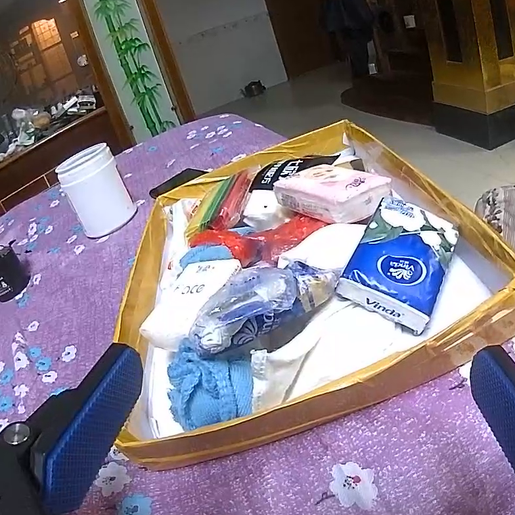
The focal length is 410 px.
Is the blue Vinda tissue pack at (400,261) too wide for the robot's fingers, which open to 0.1 m? -> no
Which way must the blue Vinda tissue pack at (400,261) move to be centred horizontally in the photo, right or left? -> left
i want the pink tissue pack at (331,192) where the blue Vinda tissue pack at (400,261) is. how far left/right, up/down and forward/back in camera terms? Answer in m. -> right by 0.034 m; down by 0.042 m; back by 0.056 m
